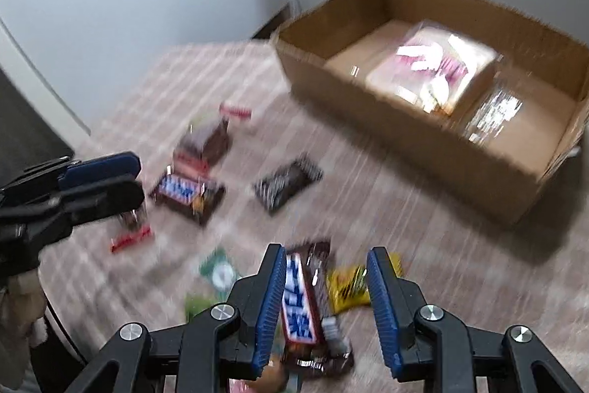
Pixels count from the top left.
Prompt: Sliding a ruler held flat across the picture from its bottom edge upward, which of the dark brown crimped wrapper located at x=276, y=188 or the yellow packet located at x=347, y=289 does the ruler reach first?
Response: the yellow packet

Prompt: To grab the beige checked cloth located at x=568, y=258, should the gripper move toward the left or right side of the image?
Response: right

